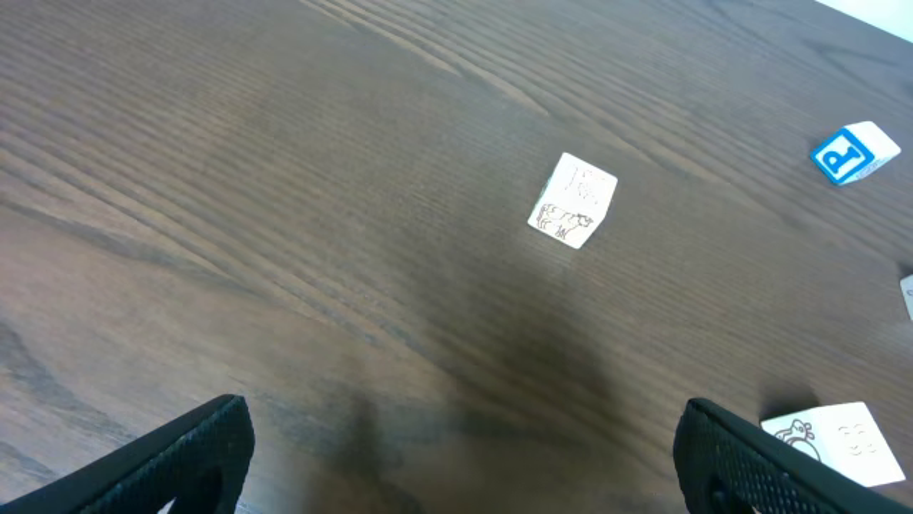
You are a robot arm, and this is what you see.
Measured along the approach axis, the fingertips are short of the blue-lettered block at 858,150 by 23.1 centimetres.
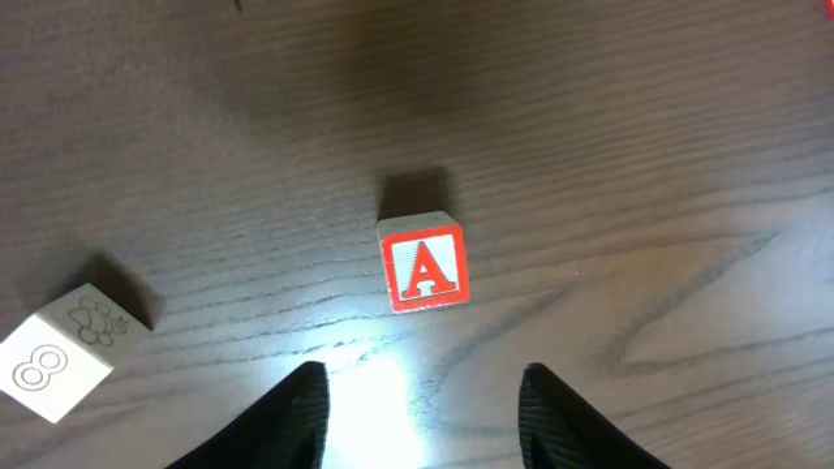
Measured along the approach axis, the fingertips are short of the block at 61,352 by 3.6 centimetres.
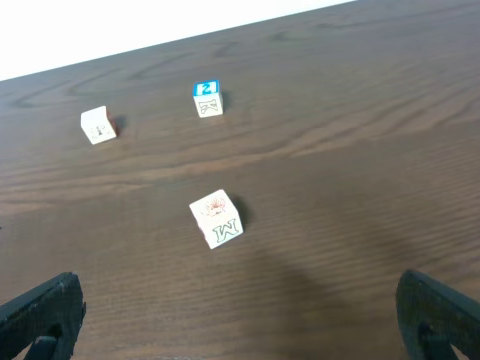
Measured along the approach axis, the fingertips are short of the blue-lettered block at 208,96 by 30.4 centimetres.
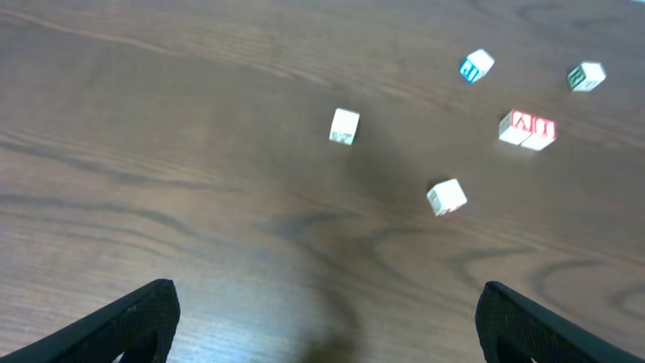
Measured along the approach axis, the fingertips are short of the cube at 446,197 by 26.7 centimetres.
